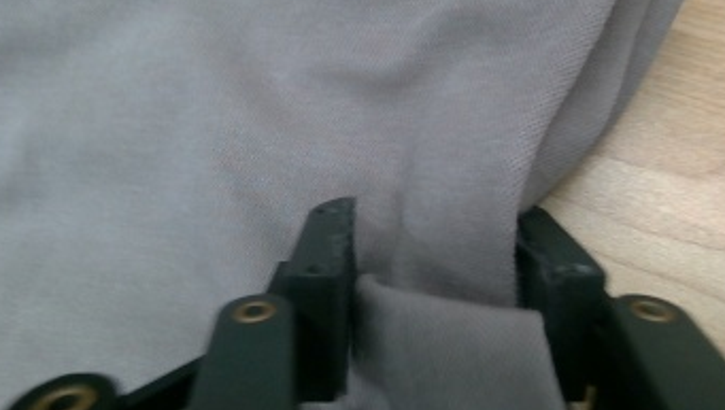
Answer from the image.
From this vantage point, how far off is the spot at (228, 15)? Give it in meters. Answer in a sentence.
Along the camera's viewing axis, the spot at (228, 15) is 0.131 m out.

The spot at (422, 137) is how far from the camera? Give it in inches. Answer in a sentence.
From where the picture was taken, the spot at (422, 137) is about 3.8 in away.

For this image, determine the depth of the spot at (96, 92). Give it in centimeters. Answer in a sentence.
From where the picture was taken, the spot at (96, 92) is about 15.0 cm away.

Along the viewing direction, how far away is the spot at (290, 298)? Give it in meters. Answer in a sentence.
From the viewpoint of this photo, the spot at (290, 298) is 0.074 m away.

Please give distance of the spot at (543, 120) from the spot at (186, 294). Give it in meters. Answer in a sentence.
The direct distance between the spot at (543, 120) and the spot at (186, 294) works out to 0.095 m.

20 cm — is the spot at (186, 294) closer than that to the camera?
yep

